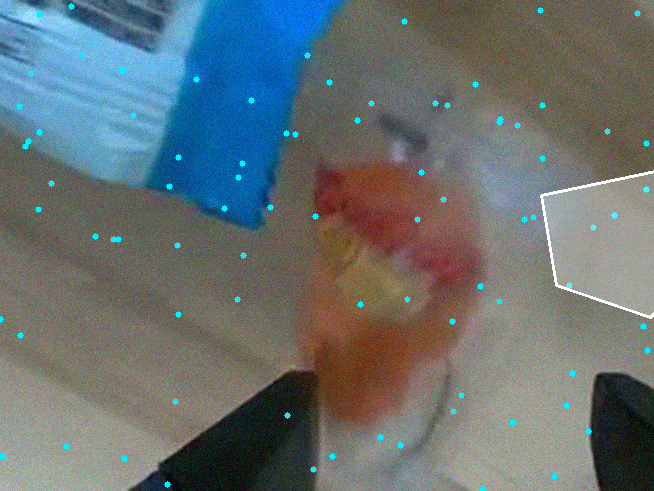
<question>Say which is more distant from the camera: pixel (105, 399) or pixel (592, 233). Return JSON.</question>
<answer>{"answer": "pixel (105, 399)"}</answer>
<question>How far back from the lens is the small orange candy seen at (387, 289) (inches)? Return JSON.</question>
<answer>{"answer_in": 4}</answer>
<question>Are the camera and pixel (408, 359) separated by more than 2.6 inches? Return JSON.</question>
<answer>{"answer": true}</answer>
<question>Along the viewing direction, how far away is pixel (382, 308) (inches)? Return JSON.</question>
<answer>{"answer_in": 4}</answer>
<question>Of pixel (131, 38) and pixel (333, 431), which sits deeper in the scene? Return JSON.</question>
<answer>{"answer": "pixel (333, 431)"}</answer>
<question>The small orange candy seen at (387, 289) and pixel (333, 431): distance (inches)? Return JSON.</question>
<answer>{"answer_in": 1}</answer>
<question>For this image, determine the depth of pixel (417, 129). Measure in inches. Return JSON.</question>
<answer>{"answer_in": 4}</answer>
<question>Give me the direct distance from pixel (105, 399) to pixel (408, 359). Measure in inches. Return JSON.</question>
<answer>{"answer_in": 2}</answer>
